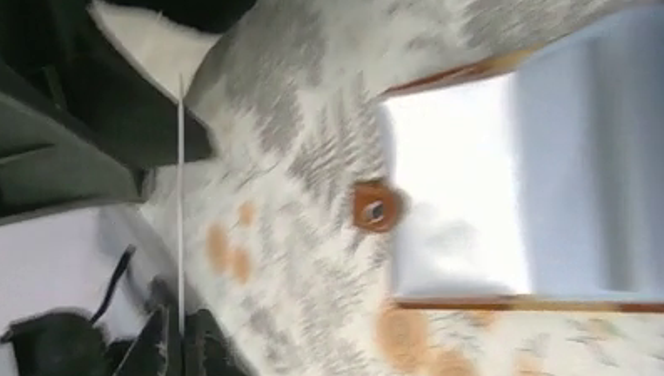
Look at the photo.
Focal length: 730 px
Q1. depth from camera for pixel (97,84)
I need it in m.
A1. 0.280 m.

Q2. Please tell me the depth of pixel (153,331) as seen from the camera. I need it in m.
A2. 0.121 m.

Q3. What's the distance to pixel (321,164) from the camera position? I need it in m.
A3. 0.432 m.

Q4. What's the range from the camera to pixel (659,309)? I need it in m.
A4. 0.270 m.

